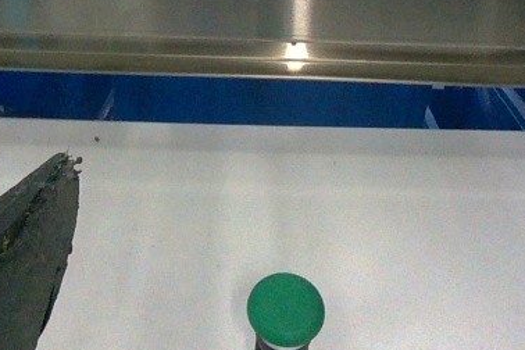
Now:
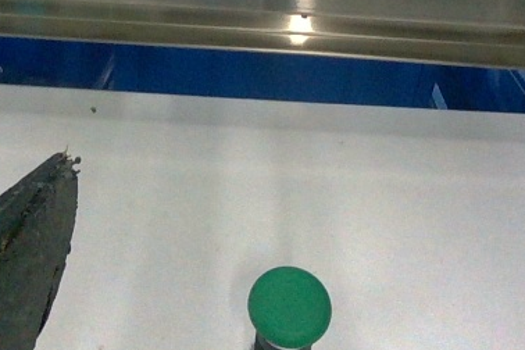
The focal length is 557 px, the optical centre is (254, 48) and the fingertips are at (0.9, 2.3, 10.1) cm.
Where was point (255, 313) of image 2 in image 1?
[254, 315]
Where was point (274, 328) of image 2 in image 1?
[271, 329]
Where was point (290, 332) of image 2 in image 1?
[288, 332]
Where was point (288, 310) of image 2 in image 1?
[284, 311]
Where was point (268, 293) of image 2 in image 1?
[266, 297]
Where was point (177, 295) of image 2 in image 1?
[179, 309]
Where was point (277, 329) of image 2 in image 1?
[274, 330]
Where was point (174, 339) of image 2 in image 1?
out of view
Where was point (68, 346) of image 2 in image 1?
out of view
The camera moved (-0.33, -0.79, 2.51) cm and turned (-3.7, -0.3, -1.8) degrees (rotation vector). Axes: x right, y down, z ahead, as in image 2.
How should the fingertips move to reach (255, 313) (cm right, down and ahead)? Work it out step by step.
Same point in image 1: (254, 315)
Lens distortion: small
Without the rotation = (254, 315) rotated by (3.7, 0.3, 1.8) degrees = (249, 272)
Parallax in y = 272 − 313 = -41 px
Pixels from centre = 272 − 48 = 224 px
Depth = (focal length × move down − pixels from centre × move ahead) ÷ parallax = (557 × (-0.79) − 224 × 2.51) ÷ (-41) = (-440.03 − 562.24) ÷ (-41) = -1002.27 ÷ (-41) = 24.4 cm
Right of the camera = (x − centre x) × depth ÷ focal length = (255 − 254) × 24.4 ÷ 557 = 0.0 cm
Down from the camera = (y − centre y) × depth ÷ focal length = (313 − 48) × 24.4 ÷ 557 = 11.6 cm
From the fingertips = (right, down, depth) − fingertips = (0.0, 11.6, 24.4) − (0.9, 2.3, 10.1) = (-0.9, 9.3, 14.3) cm
Would the fingertips close on that exact spot? no
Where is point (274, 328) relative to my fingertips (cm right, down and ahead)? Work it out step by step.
Same point in image 1: (271, 329)
Lens distortion: small
Without the rotation = (271, 329) rotated by (3.7, 0.3, 1.8) degrees = (265, 286)
Parallax in y = 286 − 328 = -42 px
Pixels from centre = 286 − 48 = 238 px
Depth = (focal length × move down − pixels from centre × move ahead) ÷ parallax = (557 × (-0.79) − 238 × 2.51) ÷ (-42) = (-440.03 − 597.38) ÷ (-42) = -1037.41 ÷ (-42) = 24.7 cm
Right of the camera = (x − centre x) × depth ÷ focal length = (274 − 254) × 24.7 ÷ 557 = 0.9 cm
Down from the camera = (y − centre y) × depth ÷ focal length = (328 − 48) × 24.7 ÷ 557 = 12.4 cm
From the fingertips = (right, down, depth) − fingertips = (0.9, 12.4, 24.7) − (0.9, 2.3, 10.1) = (0.0, 10.1, 14.6) cm
Would the fingertips close on that exact spot? no
